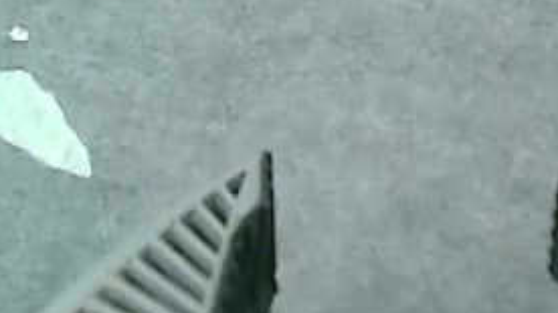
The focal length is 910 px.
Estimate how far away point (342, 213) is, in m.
0.213
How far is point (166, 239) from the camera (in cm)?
10.8
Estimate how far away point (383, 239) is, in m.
0.210
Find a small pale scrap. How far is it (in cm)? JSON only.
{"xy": [11, 112], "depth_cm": 22.1}
